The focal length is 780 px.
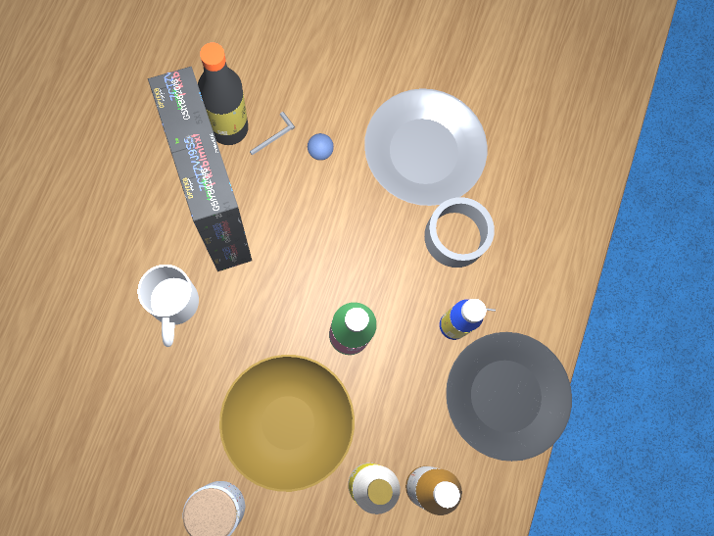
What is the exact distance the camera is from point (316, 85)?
1.22m

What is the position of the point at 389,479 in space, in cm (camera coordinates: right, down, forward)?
(4.1, 26.6, 97.7)

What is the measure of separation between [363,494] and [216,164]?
1.451 feet

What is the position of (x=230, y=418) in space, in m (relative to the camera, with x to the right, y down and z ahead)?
(-0.172, 0.206, 1.060)

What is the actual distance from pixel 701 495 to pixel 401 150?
129.1 cm

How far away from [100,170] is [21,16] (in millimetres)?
284

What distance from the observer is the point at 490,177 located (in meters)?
1.20

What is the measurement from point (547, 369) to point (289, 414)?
0.38 m

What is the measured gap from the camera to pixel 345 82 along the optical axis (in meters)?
1.22

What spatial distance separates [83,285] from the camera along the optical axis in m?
1.12

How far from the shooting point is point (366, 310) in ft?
3.37

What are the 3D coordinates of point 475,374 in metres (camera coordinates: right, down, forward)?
(0.172, 0.155, 1.131)

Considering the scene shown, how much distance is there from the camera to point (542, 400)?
3.709 feet

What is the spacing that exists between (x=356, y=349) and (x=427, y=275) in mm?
179

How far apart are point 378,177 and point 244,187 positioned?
0.663ft

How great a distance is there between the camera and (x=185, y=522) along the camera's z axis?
0.94 m

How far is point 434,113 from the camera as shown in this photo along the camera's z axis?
1210mm

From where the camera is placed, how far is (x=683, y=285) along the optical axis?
202.9cm
